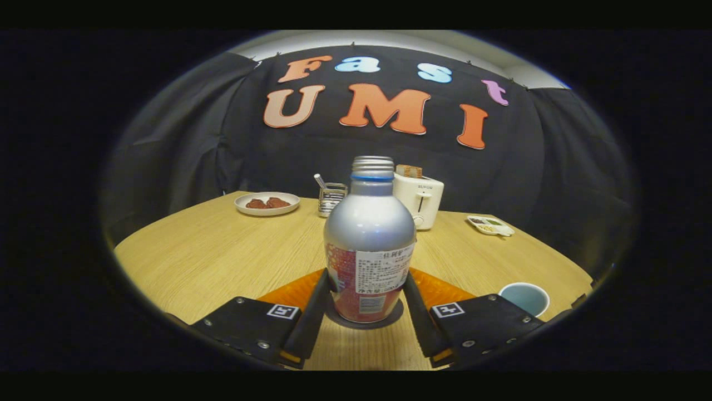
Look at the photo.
Question: Let's figure out how wide the bottle is.
Answer: 5.5 centimetres

Question: How far back from the lens is the white toaster?
Answer: 40.3 centimetres

Question: Say which is more distant from the camera: the white dish at (290, 198) or the bottle.
Answer: The white dish

